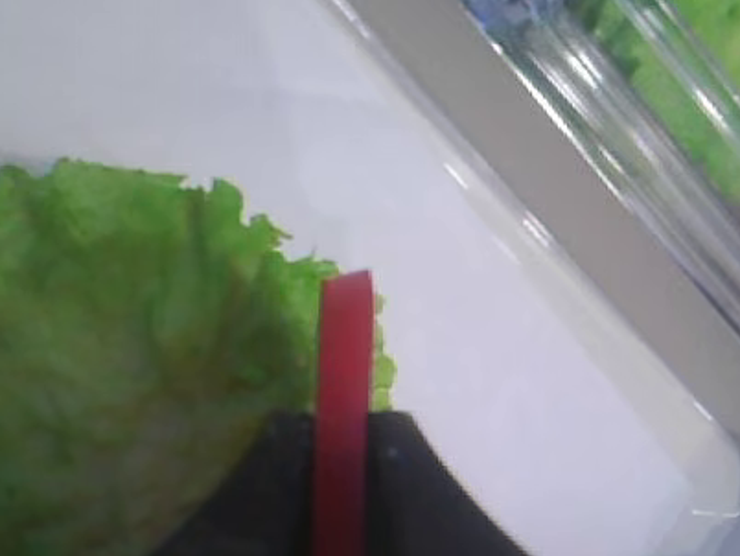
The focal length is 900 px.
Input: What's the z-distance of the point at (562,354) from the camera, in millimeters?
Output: Estimated at 251 millimeters.
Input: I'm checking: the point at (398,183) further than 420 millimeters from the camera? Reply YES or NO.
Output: NO.
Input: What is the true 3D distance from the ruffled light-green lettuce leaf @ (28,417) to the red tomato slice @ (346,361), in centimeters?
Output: I'd say 5.7 centimeters.
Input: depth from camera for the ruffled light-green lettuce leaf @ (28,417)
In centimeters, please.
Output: 14.3 centimeters.
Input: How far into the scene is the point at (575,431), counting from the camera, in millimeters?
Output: It's 253 millimeters away.
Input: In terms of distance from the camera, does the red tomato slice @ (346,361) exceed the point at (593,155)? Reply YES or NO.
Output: NO.
